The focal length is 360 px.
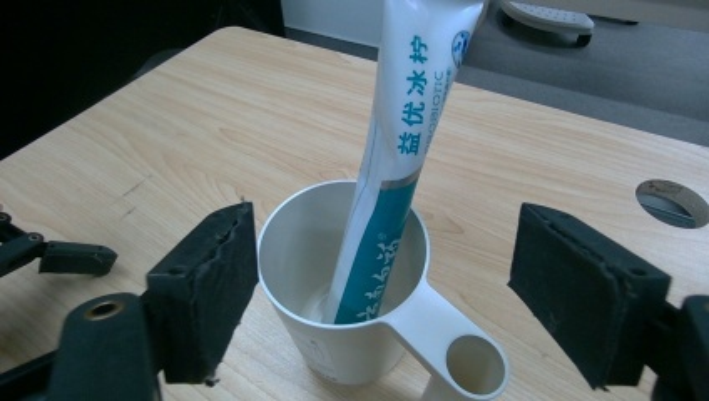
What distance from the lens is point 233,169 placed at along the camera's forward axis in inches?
12.88

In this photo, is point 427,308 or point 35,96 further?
point 35,96

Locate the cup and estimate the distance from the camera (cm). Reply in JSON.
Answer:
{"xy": [335, 355], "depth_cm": 15.8}

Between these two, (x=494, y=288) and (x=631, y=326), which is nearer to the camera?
(x=631, y=326)

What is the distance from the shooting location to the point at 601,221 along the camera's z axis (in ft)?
0.91

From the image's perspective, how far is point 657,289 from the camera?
62 mm

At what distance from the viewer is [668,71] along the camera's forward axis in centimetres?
145.2

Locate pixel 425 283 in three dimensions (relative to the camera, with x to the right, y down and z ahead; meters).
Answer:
(0.028, 0.032, 0.142)

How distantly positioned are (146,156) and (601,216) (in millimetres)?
398

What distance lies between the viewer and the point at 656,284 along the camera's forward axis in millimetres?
62

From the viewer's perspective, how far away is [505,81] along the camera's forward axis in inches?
57.32

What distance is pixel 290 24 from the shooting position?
5.559ft

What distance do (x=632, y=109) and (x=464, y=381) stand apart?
156.3 cm

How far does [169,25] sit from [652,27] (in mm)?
2152

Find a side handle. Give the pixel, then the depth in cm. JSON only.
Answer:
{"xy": [464, 360], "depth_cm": 13.4}

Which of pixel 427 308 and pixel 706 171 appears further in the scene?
pixel 706 171

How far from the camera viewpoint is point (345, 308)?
17.1 cm

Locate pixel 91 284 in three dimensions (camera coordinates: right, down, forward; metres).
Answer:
(-0.188, 0.061, 0.258)

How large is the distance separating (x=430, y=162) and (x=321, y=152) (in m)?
0.10
